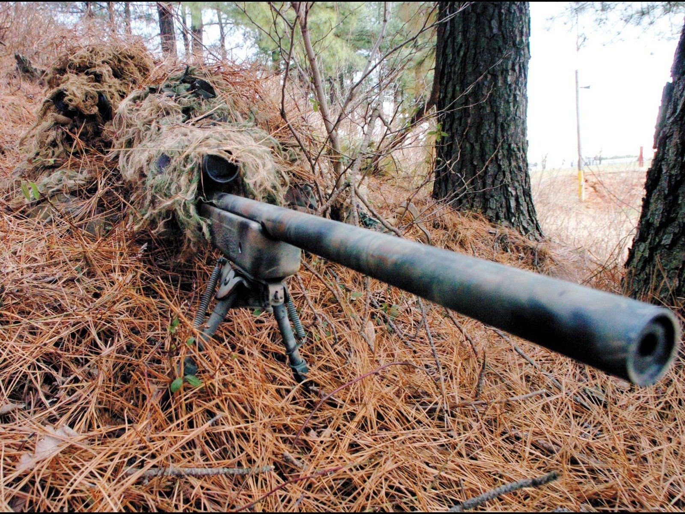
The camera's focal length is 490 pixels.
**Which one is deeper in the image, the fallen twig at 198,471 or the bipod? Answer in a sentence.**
The bipod is more distant.

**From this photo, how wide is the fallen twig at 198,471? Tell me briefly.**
0.3 in

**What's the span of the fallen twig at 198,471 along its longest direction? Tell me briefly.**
Maybe 6.1 in.

